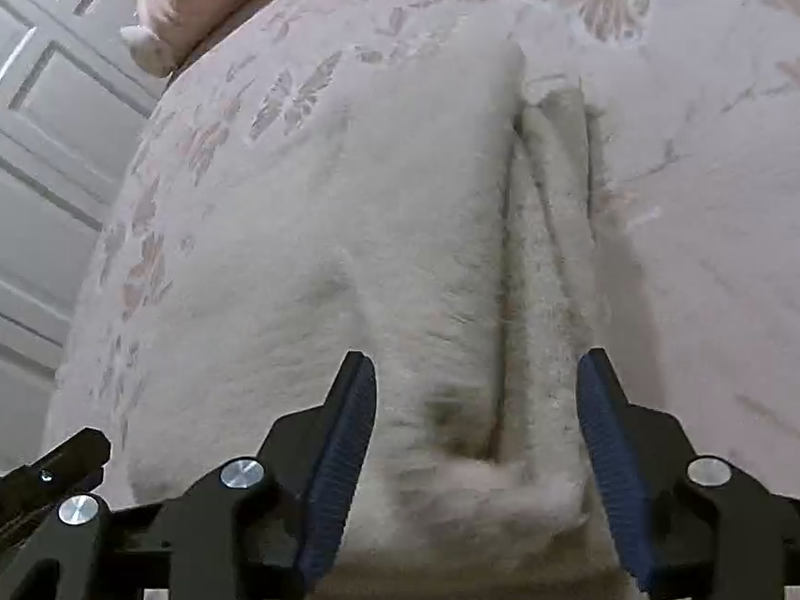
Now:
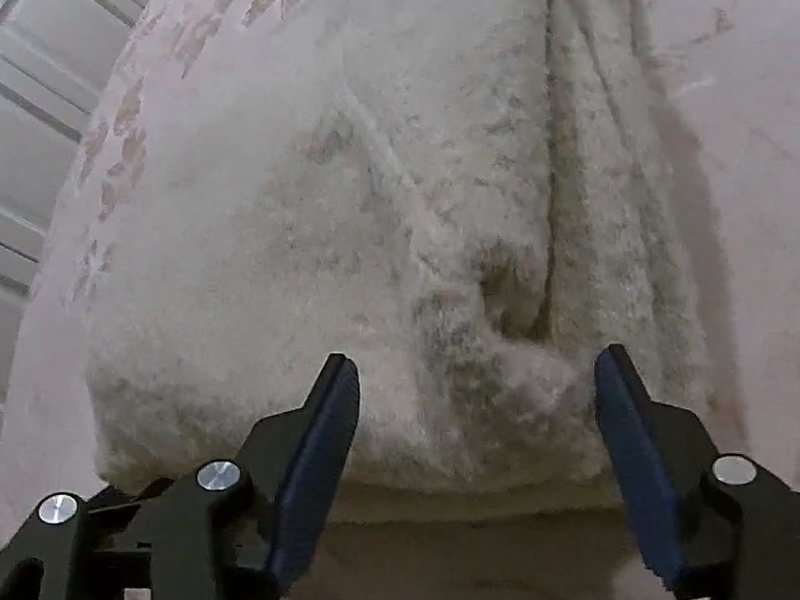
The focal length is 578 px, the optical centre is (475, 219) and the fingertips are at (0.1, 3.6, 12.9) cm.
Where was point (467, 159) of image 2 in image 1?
[433, 316]
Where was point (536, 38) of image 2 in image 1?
[493, 200]
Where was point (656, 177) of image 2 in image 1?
[593, 315]
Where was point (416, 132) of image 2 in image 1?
[394, 287]
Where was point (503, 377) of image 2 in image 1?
[462, 497]
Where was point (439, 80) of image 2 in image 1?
[413, 239]
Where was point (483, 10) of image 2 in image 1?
[450, 170]
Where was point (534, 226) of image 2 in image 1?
[484, 370]
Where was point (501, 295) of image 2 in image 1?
[457, 426]
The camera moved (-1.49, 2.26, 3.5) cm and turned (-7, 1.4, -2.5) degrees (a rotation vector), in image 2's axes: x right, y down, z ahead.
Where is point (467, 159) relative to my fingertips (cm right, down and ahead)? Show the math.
In image 1: (433, 316)
Lens distortion: small
Corrected for the turn = (433, 316) rotated by (7, -1.4, 2.5) degrees = (417, 242)
Shift in y = 242 - 159 = 83 px
Pixels from centre = 242 - 219 = 23 px
Depth = (focal length × move down - pixels from centre × move ahead) / shift = (578 × 2.26 - 23 × 3.5) / 83 = (1306.28 - 80.5) / 83 = 1225.78 / 83 = 14.8 cm
Right of the camera = (x - centre x) × depth / focal length = (467 - 475) × 14.8 / 578 = -0.2 cm
Down from the camera = (y - centre y) × depth / focal length = (159 - 219) × 14.8 / 578 = -1.5 cm
From the fingertips = (right, down, depth) - fingertips = (-0.2, -1.5, 14.8) - (0.1, 3.6, 12.9) = (-0.3, -5.1, 1.9) cm
Is that point where the fingertips would close? no
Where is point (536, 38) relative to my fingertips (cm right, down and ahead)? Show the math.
In image 1: (493, 200)
Lens distortion: too large to triangulate
Estimated depth ≈ 15.5 cm
Right of the camera ≈ 1.7 cm
Down from the camera ≈ -5.0 cm
From the fingertips = (right, down, depth) - fingertips = (1.7, -5.0, 15.5) - (0.1, 3.6, 12.9) = (1.6, -8.6, 2.6) cm
Is that point where the fingertips would close? no
